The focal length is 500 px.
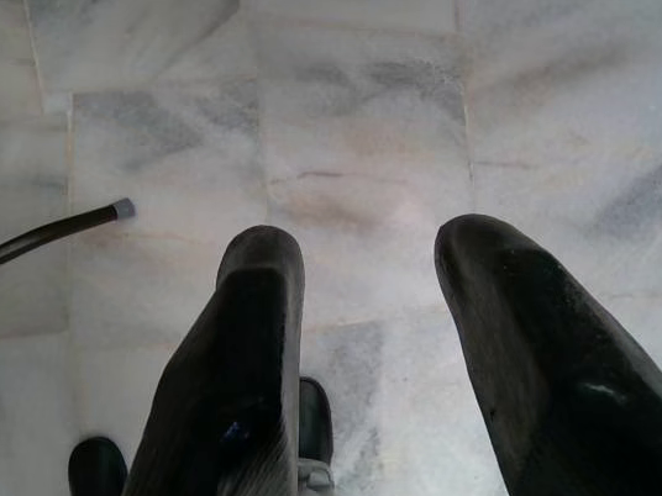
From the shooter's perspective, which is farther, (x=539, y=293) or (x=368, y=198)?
(x=368, y=198)

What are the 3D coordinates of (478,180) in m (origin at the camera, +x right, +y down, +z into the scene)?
(0.199, -0.091, 0.679)

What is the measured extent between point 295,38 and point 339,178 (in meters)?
0.214

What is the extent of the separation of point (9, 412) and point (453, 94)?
28.46 inches

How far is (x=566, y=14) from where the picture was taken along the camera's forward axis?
0.715 metres

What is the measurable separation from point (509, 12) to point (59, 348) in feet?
2.522

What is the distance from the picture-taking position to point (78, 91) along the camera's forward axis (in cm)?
69.7

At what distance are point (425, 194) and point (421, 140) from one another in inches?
3.00

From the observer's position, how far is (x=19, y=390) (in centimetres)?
63.4

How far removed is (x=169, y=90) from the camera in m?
0.694

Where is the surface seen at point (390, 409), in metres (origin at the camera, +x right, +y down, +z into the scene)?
(0.076, 0.203, 0.638)

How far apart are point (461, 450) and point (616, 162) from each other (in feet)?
1.437

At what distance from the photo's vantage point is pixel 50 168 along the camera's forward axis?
0.681 m

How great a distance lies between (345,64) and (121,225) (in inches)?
14.91

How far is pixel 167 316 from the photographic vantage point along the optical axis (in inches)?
25.48

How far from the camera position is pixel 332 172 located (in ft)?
2.220

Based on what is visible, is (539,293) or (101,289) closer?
(539,293)

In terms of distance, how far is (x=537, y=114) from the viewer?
694mm

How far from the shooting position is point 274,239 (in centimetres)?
9.5

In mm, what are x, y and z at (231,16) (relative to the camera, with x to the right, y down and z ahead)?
(-143, -334, 710)

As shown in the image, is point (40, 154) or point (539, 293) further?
point (40, 154)
